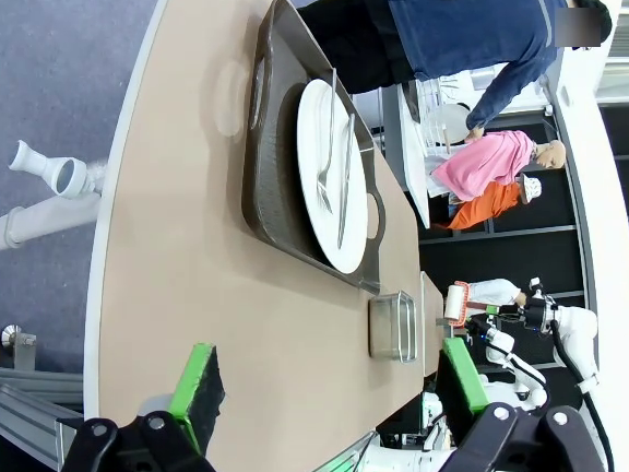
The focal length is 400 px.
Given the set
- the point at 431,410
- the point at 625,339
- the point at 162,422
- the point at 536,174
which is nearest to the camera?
the point at 162,422

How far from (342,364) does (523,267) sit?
404.4 centimetres

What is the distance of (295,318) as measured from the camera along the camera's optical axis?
0.407 metres

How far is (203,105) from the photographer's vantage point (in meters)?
0.296

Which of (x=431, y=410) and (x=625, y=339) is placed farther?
(x=625, y=339)

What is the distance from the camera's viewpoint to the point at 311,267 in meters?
0.460

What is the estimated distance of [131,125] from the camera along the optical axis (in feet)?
0.738

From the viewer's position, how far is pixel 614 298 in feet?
10.709

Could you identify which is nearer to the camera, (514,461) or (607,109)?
(514,461)

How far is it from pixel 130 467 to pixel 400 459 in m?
1.083

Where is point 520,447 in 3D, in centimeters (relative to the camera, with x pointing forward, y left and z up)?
(9.3, -5.9, -6.1)

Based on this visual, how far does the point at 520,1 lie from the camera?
949mm

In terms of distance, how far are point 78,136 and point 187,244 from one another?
1090mm

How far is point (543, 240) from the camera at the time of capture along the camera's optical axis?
381.7 centimetres

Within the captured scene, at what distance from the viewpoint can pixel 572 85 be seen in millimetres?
3481

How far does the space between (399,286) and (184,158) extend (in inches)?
29.29

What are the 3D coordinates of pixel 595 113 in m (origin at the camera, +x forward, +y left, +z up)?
(3.522, -3.149, 1.397)

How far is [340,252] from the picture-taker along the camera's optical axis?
510 mm

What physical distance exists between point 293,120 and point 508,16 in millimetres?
989

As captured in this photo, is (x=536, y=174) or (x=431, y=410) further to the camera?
(x=536, y=174)

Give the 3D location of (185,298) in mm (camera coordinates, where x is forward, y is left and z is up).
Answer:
(258, 88, -42)

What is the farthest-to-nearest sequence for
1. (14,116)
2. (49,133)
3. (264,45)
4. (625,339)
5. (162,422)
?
1. (625,339)
2. (49,133)
3. (14,116)
4. (264,45)
5. (162,422)

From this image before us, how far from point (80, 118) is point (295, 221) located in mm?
1045
